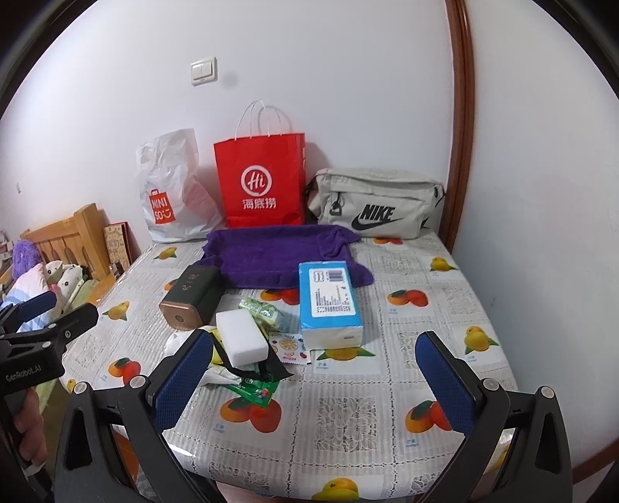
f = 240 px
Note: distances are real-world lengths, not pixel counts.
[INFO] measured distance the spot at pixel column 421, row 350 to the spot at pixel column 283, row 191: 57.3 centimetres
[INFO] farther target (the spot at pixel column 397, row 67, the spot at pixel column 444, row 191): The spot at pixel column 444, row 191
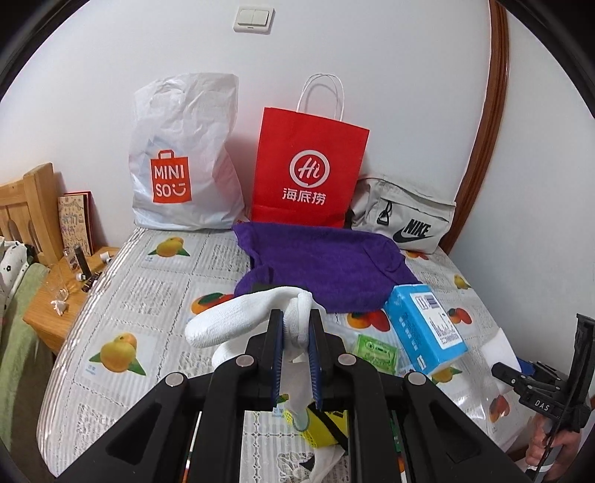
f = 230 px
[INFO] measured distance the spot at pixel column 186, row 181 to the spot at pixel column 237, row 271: 18.9 centimetres
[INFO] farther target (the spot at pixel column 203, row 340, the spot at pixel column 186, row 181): The spot at pixel column 186, row 181
